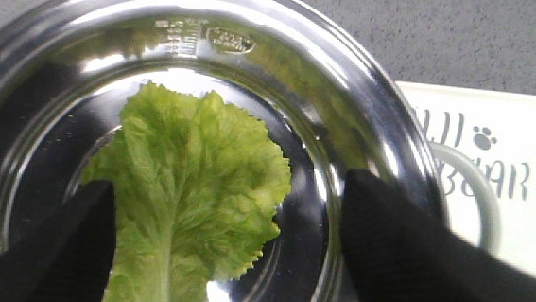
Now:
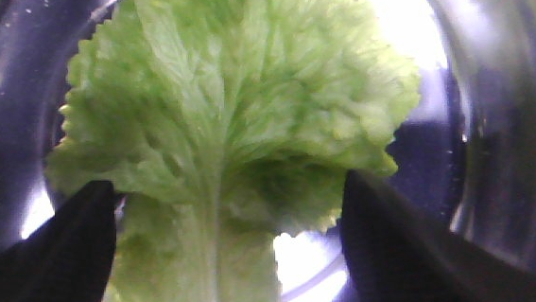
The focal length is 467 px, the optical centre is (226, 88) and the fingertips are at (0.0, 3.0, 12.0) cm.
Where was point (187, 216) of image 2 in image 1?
[151, 263]
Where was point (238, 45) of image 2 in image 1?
[184, 157]
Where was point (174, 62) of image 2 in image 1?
[145, 168]
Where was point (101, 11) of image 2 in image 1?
[102, 139]
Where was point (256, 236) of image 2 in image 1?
[195, 279]
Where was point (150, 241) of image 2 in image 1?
[128, 279]
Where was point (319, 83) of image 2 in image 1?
[232, 179]
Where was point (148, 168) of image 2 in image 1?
[128, 232]
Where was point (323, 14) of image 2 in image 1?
[235, 138]
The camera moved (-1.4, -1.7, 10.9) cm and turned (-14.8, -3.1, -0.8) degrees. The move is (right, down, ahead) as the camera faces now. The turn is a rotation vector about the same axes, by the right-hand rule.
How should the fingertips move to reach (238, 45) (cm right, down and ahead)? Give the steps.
In image 1: (184, 157)
Lens distortion: small, but the shift is too small to rely on once the turn is undone
Depth ≈ 15.8 cm
Right of the camera = (x - centre x) * depth / focal length = (238 - 226) * 15.8 / 467 = 0.4 cm
Down from the camera = (y - centre y) * depth / focal length = (45 - 88) * 15.8 / 467 = -1.5 cm
From the fingertips = (right, down, depth) - fingertips = (0.4, -1.5, 15.8) - (0.0, 3.0, 12.0) = (0.4, -4.5, 3.8) cm
If I closed now, would that point be between the fingertips? no
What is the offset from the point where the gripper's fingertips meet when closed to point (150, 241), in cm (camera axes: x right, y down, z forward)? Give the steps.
In image 1: (128, 279)
Lens distortion: small
Without the rotation = (128, 279) rotated by (14.8, 3.1, 0.8) degrees = (158, 147)
Shift in y = 147 - 241 = -94 px
Pixels from centre = 147 - 88 = 59 px
Depth = (focal length * move down - pixels from centre * move ahead) / shift = (467 * (-1.7) - 59 * 10.9) / (-94) = (-793.9 - 643.1) / (-94) = -1437 / (-94) = 15.3 cm
Right of the camera = (x - centre x) * depth / focal length = (150 - 226) * 15.3 / 467 = -2.5 cm
Down from the camera = (y - centre y) * depth / focal length = (241 - 88) * 15.3 / 467 = 5.0 cm
From the fingertips = (right, down, depth) - fingertips = (-2.5, 5.0, 15.3) - (0.0, 3.0, 12.0) = (-2.5, 2.0, 3.3) cm
If I closed now, would that point be between the fingertips? no
